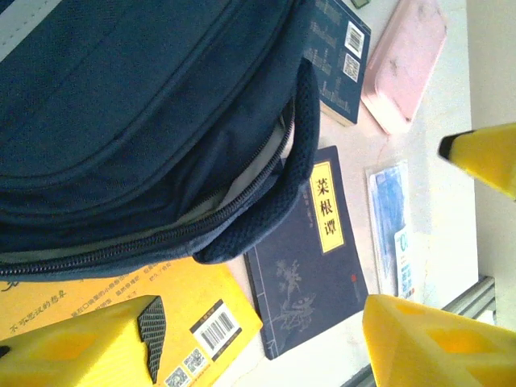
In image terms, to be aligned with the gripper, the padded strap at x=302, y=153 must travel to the left.
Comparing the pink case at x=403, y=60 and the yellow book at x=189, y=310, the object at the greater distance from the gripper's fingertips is the pink case.
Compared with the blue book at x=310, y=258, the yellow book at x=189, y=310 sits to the left in the photo.
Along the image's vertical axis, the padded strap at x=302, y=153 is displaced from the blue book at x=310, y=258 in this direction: up.
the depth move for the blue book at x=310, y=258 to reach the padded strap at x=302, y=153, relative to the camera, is closer
